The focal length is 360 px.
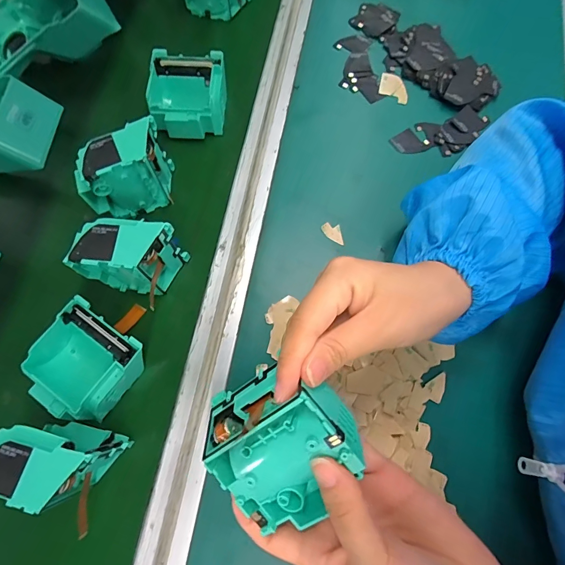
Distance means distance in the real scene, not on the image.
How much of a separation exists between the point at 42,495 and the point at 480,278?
29.9 cm

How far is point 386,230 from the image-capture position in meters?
0.350

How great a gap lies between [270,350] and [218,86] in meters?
0.271

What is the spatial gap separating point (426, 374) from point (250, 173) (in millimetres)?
253

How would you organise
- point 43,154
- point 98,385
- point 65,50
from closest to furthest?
point 98,385, point 43,154, point 65,50

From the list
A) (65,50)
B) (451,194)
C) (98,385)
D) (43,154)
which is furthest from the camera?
(65,50)

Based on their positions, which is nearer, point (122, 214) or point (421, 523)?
point (421, 523)

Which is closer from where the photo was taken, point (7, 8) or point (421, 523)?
point (421, 523)

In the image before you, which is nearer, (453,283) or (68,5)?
(453,283)

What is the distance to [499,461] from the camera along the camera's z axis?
0.297 metres

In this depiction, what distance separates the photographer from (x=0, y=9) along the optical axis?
1.306 feet

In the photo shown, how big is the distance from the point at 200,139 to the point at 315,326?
27.9 cm

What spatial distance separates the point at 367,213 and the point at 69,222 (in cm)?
29.7

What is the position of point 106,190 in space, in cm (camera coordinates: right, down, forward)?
(-15.3, -8.0, 31.4)

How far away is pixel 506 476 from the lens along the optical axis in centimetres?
29.5

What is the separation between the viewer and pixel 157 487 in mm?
285

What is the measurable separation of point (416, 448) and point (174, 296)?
0.816ft

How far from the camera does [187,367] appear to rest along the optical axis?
0.313 m

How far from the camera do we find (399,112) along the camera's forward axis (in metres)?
0.393

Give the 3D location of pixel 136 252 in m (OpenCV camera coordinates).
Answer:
(-0.108, -0.022, 0.269)

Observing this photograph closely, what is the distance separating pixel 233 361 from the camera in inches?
12.43

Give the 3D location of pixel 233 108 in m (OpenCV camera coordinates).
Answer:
(-0.053, -0.190, 0.396)

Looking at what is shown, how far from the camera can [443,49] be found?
407 mm
